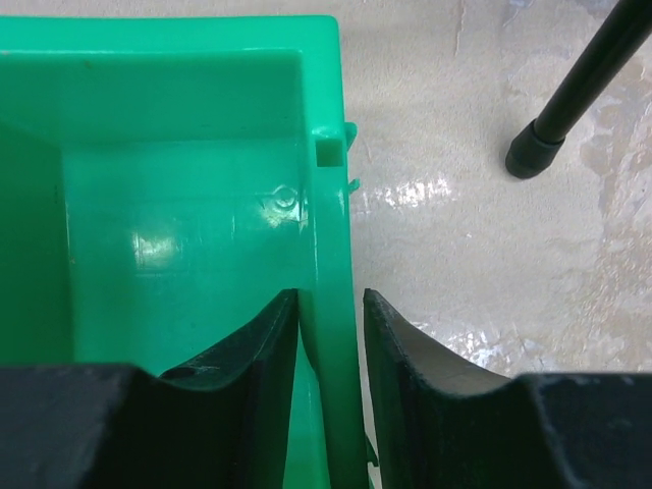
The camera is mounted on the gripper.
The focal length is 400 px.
Input: The tripod at pixel (626,30): nearer than 0.09 meters to the end effector's fingertips? Write 1 for yes and 0 for no.
Output: 0
